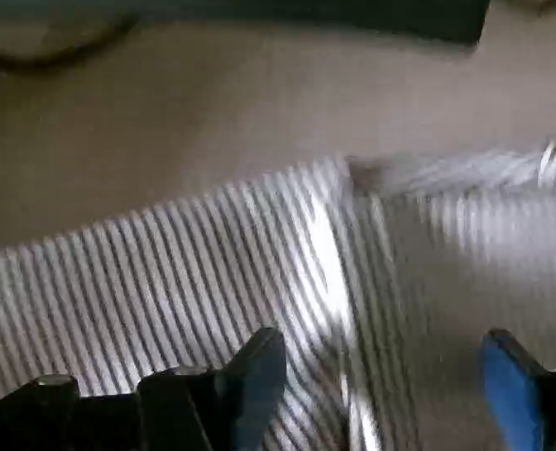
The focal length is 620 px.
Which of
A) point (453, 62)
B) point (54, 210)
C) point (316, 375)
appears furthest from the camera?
point (453, 62)

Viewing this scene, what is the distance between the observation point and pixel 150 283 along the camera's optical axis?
149 mm

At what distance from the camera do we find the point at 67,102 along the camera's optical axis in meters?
0.242

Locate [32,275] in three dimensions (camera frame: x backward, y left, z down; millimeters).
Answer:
(-148, 63, 13)

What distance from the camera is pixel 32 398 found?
0.316 feet

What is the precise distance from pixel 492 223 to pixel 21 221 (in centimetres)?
16.0

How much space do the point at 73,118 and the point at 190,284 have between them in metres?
0.121

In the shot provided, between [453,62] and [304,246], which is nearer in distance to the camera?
[304,246]

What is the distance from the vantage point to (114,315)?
0.147 meters

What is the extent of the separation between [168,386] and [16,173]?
0.499 feet

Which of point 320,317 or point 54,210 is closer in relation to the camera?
point 320,317

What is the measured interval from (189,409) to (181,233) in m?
0.065

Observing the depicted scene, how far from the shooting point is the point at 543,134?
0.774ft

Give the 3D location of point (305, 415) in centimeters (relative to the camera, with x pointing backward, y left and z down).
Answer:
(-14.3, -0.6, 4.6)

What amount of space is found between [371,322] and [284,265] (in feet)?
0.085

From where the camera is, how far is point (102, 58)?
25.7cm

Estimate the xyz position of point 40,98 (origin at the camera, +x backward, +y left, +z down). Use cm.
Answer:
(-24.4, 10.1, -5.2)

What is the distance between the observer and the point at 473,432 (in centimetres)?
14.3

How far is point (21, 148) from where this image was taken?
9.03 inches

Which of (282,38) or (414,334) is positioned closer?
(414,334)

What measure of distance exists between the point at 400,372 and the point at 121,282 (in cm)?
7.1

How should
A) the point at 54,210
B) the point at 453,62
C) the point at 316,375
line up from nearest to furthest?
the point at 316,375
the point at 54,210
the point at 453,62

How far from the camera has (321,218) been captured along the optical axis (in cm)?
15.5
